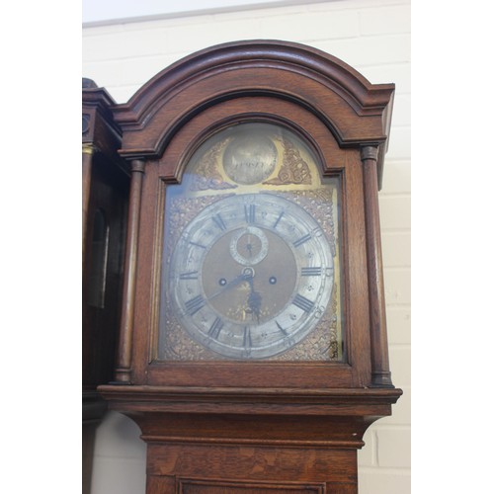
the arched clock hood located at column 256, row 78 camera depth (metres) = 1.5
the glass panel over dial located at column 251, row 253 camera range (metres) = 1.4
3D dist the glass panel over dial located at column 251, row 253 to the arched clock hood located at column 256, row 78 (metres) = 0.3
